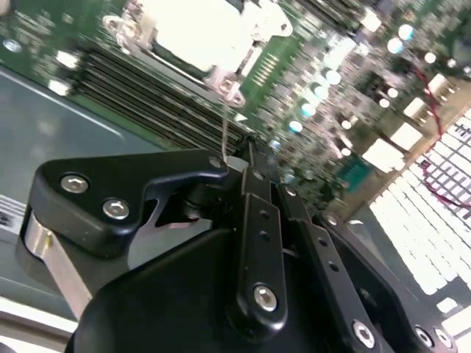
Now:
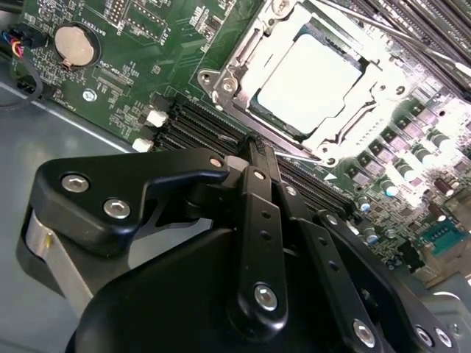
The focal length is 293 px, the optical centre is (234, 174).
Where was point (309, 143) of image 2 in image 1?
[211, 82]
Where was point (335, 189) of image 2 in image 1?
[248, 130]
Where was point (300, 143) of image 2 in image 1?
[203, 82]
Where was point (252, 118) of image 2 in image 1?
[157, 60]
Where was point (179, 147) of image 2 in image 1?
[100, 94]
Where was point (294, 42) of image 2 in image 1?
out of view
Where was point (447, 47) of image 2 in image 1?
out of view
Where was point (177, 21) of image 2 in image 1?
out of view
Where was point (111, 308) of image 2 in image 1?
on the gripper
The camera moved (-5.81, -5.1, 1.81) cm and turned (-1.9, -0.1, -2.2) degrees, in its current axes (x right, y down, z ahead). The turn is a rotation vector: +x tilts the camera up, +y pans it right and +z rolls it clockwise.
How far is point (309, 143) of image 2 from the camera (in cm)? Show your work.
Match in image 1: (211, 82)
Lens distortion: small
With the camera's turn undone = (211, 82) rotated by (1.9, 0.1, 2.2) degrees = (215, 70)
Disparity in x = 215 − 309 = -94 px
Pixels from centre = 215 − 234 = -19 px
Depth = (focal length × move right − pixels from centre × move ahead) ÷ disparity = (293 × (-5.81) − (-19) × 1.81) ÷ (-94) = (-1702.33 − (-34.39)) ÷ (-94) = -1667.94 ÷ (-94) = 17.7 cm
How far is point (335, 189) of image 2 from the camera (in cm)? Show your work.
Match in image 1: (248, 130)
Lens distortion: small
With the camera's turn undone = (248, 130) rotated by (1.9, 0.1, 2.2) degrees = (250, 121)
Disparity in x = 250 − 335 = -85 px
Pixels from centre = 250 − 234 = 16 px
Depth = (focal length × move right − pixels from centre × move ahead) ÷ disparity = (293 × (-5.81) − 16 × 1.81) ÷ (-85) = (-1702.33 − 28.96) ÷ (-85) = -1731.29 ÷ (-85) = 20.4 cm
